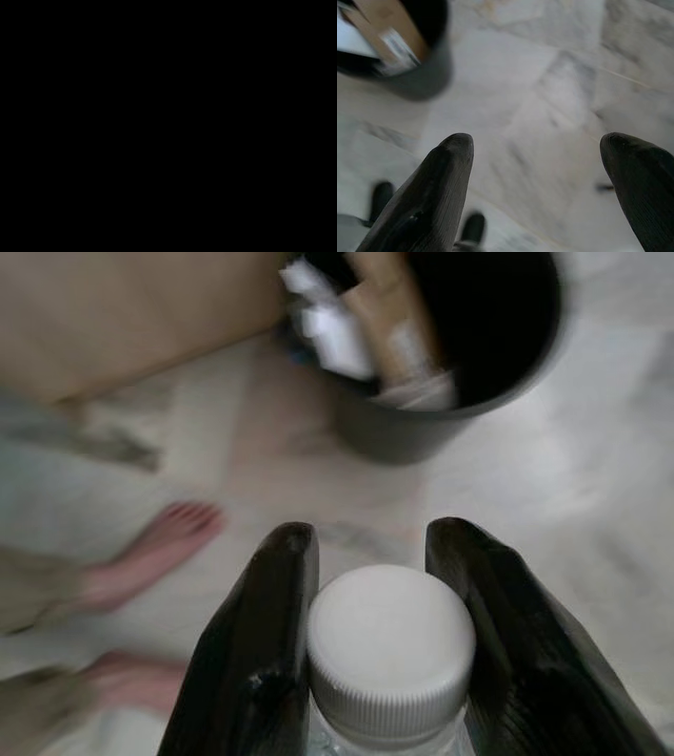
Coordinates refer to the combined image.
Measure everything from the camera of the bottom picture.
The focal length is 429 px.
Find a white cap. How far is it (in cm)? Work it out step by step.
Pixel: (389, 645)
Endpoints: (309, 660), (473, 660)
Apparent span = 473 - 309 = 164 px
True span ~ 2.5 cm
Depth = focal length * true span / apparent span = 429 * 2.5 / 164 = 6.5 cm
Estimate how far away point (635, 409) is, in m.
0.772
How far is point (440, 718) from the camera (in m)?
0.063
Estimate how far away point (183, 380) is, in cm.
79.6
